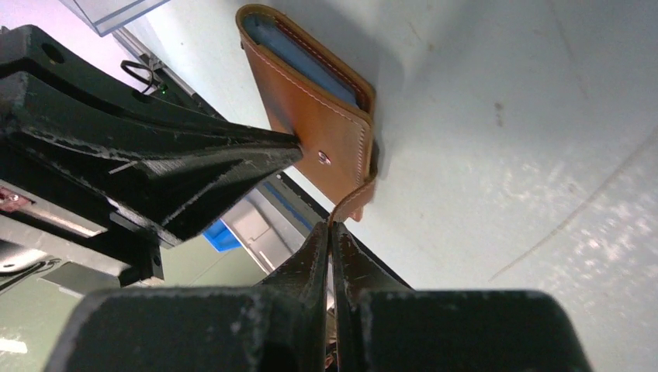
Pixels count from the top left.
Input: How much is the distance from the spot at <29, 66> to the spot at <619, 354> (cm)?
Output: Approximately 22cm.
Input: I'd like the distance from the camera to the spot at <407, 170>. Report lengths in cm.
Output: I'd estimate 15cm.
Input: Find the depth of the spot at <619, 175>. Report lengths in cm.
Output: The depth is 8cm.
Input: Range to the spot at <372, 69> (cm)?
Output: Approximately 12cm.
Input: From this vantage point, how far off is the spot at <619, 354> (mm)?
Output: Depth: 117mm.
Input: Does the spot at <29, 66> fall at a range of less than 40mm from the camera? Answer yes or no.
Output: No.
